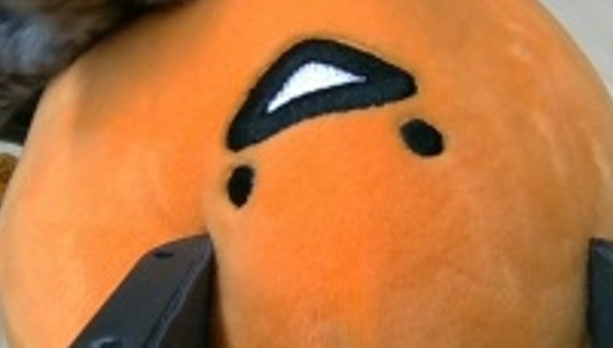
Relative to the camera, the spot at <276, 178> sits at a depth of 3.5 inches.
The depth of the spot at <144, 224> is 3.7 inches.
The 3D distance between the spot at <587, 120> and the spot at <144, 224> comes to 2.6 inches.
